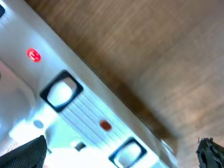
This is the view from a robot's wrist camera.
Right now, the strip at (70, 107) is 4 cm from the gripper tips.
